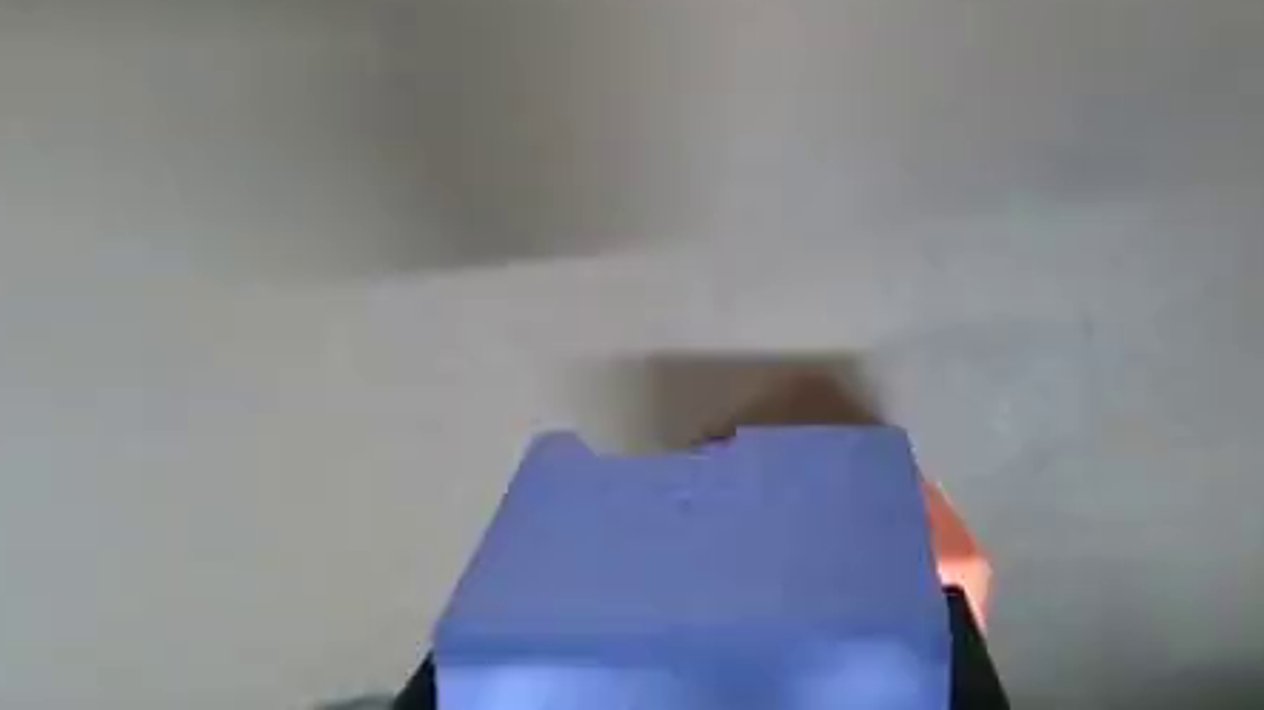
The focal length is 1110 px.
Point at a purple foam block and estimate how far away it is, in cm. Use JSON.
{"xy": [689, 645], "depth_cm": 11.7}
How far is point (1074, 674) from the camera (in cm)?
33.3
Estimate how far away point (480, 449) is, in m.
0.282
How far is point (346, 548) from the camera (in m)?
0.282
